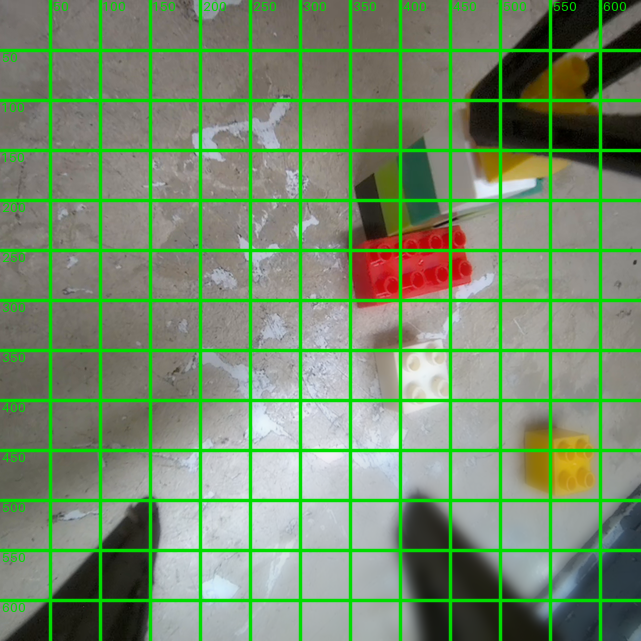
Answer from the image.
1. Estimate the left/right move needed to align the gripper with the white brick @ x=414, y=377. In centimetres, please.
6.5cm to the right.
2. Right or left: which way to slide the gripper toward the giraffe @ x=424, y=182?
Right, judging by the image.
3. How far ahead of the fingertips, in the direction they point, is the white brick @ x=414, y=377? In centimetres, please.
Approx. 9.1cm.
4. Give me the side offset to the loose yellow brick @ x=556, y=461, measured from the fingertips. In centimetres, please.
From here, 16.1cm to the right.
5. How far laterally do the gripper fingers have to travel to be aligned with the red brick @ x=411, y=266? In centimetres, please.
It comes to 6.5cm to the right.
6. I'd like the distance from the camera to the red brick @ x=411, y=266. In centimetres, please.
It's about 19.1cm away.
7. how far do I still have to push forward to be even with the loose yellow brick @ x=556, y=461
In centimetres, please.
That'd be 9.3cm.
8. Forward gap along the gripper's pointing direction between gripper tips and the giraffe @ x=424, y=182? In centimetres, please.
Something like 10.2cm.
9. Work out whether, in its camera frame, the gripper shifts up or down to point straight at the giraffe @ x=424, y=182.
In the picture, up.
